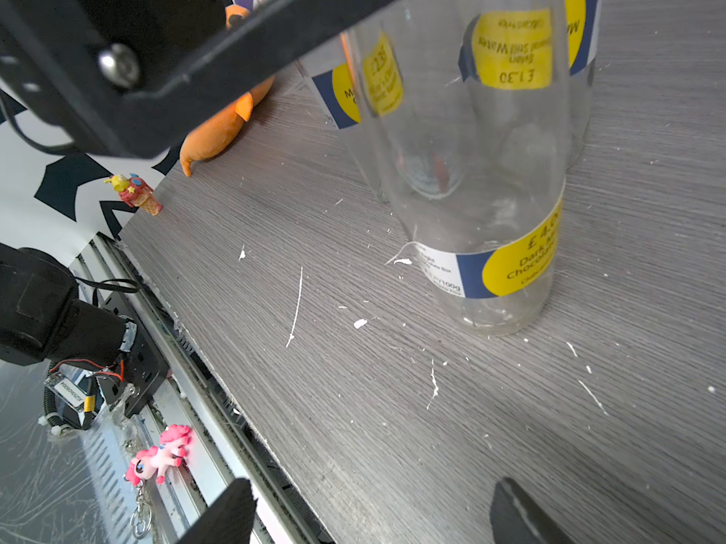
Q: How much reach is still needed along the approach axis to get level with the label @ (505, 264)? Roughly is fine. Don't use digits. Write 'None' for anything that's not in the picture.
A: Eight centimetres.
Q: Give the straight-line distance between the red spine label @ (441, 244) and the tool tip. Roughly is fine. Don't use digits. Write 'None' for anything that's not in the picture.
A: None
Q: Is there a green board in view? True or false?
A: False.
